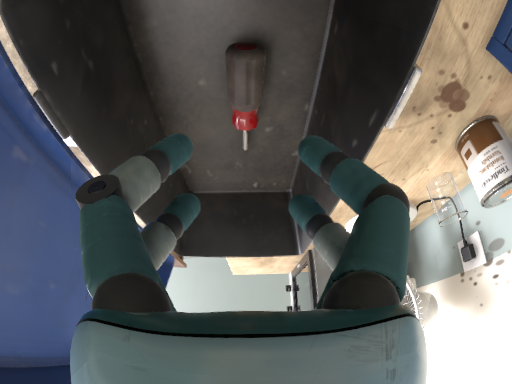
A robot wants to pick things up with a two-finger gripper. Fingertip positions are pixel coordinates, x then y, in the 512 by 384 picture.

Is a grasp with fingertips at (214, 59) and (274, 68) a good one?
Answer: Yes

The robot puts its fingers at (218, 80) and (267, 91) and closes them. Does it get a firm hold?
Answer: Yes

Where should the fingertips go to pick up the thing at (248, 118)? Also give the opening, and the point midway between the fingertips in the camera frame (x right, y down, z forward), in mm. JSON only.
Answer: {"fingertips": [[217, 83], [272, 82]], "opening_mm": 56, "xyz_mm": [-11, -111, 221]}

